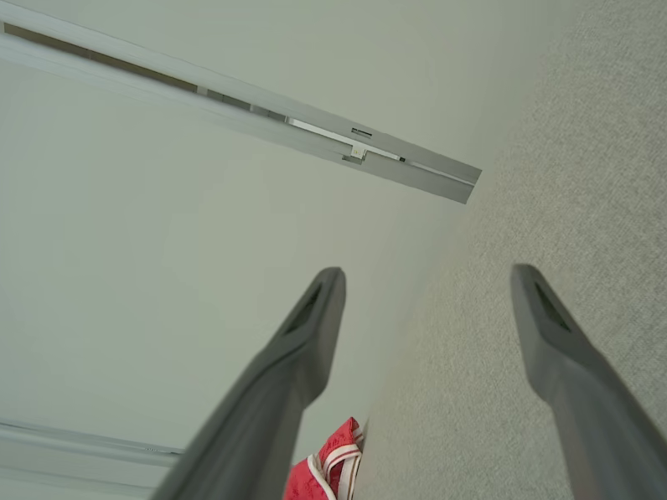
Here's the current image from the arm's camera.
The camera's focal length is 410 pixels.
How far away does point <214, 105> sit from the point where this was shot (centimetres)? Reply in plain English.
72.4 cm, roughly.
How far away does point <152, 425> sit from the point where this was shot (centimetres)? Reply in plain English.
120.5 cm, roughly.
How far away does point <64, 491> sit from the point where this was shot (centimetres)? Reply in plain English.
139.4 cm, roughly.
How far away does point <452, 62> sit from the point where this was shot (centimetres)? Reply in plain English.
63.6 cm, roughly.
How far away does point <435, 315> sit from the point where this was shot (centimetres)? Reply in plain English.
42.0 cm, roughly.
How far away does point <592, 494> sit from the point where this was shot (centimetres)? Reply in plain English.
5.6 cm, roughly.
